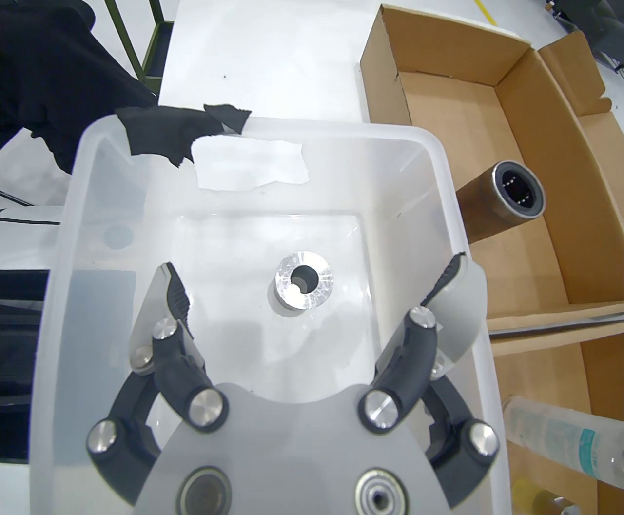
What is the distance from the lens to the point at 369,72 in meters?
0.256

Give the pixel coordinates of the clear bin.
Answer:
(62, 273)

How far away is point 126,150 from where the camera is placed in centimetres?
13.0

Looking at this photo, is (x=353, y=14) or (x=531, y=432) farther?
(x=353, y=14)

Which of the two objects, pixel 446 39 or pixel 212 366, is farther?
pixel 446 39

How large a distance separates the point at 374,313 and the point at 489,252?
14.1cm

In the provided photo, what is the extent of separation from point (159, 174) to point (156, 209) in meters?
0.048

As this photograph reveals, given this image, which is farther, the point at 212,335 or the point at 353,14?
the point at 353,14

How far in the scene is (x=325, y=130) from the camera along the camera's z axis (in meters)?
0.131

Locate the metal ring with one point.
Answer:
(303, 287)

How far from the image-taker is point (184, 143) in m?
0.130

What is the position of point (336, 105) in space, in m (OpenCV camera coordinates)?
(0.036, -0.161, 0.263)

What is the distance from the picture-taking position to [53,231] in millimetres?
371

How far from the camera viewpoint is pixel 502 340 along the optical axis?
0.139 m

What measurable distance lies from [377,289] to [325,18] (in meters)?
0.374

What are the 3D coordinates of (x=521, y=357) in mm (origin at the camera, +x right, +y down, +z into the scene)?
(203, 104, 200)

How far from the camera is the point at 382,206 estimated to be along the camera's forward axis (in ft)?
0.633

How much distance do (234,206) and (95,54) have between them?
0.355m

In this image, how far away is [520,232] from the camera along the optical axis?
0.240 metres
